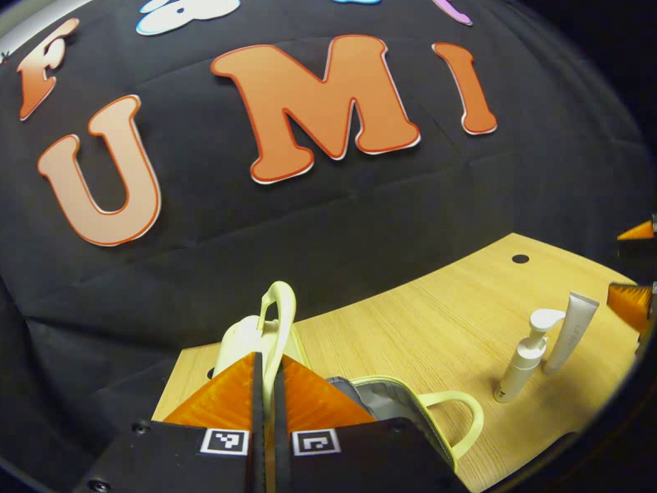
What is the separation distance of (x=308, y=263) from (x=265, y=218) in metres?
0.154

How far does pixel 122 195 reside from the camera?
0.409 metres

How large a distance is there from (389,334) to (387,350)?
0.053m

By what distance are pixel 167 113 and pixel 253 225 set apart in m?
0.316

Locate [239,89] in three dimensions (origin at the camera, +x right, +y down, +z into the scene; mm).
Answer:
(-148, -342, 400)

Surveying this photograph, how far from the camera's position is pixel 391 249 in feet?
2.134

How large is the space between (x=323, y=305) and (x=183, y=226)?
401mm

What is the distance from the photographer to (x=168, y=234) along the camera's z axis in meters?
0.472

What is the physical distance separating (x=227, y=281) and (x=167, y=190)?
262 millimetres

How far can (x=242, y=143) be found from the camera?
1.469 feet

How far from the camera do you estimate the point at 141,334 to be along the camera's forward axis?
1.764 ft

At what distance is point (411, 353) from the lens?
496 mm

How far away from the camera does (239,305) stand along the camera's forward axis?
1.931ft

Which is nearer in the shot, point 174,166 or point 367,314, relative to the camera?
point 174,166

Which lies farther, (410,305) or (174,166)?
(410,305)

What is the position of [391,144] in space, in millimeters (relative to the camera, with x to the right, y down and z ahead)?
(147, -247, 533)

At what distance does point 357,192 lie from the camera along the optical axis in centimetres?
56.1

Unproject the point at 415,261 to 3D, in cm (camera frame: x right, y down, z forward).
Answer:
(23.7, 4.3, 69.2)

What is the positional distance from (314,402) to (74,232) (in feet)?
2.133

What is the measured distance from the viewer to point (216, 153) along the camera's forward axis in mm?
440

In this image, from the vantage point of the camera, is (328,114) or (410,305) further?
(410,305)
